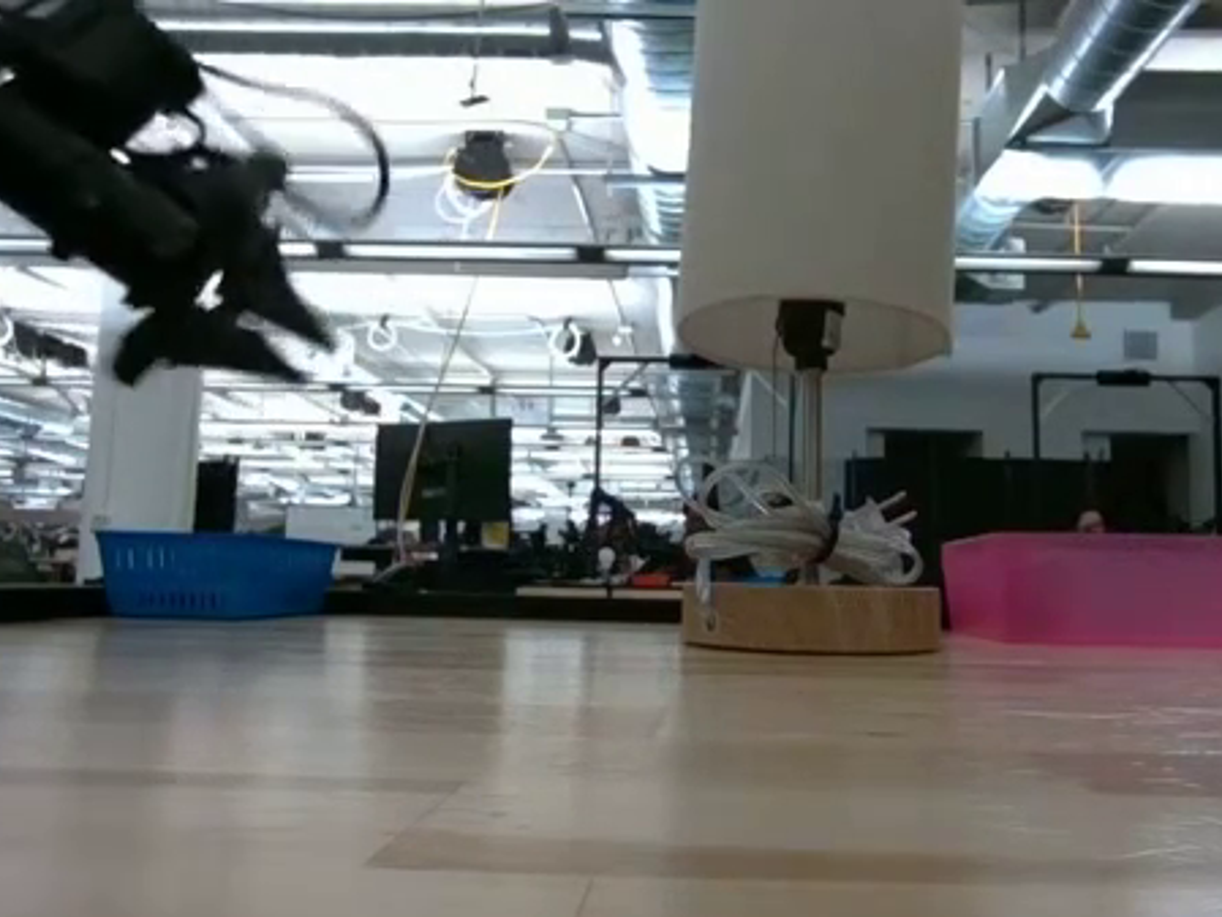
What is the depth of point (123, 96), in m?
0.496
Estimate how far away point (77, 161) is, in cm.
47.1
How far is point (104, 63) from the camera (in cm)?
48.8
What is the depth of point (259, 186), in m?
0.467
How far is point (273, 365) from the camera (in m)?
0.558
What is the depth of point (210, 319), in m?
0.547
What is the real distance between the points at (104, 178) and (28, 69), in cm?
7.1
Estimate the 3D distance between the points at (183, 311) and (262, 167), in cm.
11.9
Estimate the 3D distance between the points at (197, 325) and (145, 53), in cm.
15.2
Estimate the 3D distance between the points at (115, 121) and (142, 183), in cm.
5.1
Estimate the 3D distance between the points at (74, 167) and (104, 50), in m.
0.073
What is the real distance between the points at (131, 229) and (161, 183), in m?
0.044
